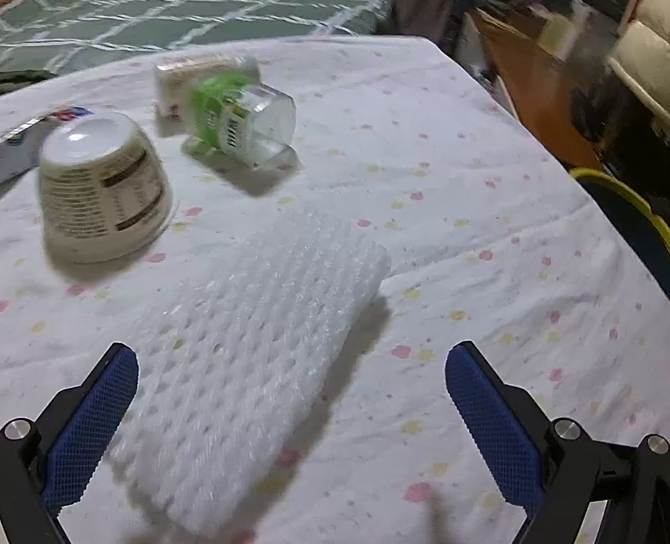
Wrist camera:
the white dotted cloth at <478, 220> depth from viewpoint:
24.3 centimeters
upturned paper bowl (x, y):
<104, 201>
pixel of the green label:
<241, 123>
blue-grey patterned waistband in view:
N
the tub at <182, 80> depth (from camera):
24.1 centimeters
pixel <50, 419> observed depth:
6.5 centimeters
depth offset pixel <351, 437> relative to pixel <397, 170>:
-11.5 centimeters
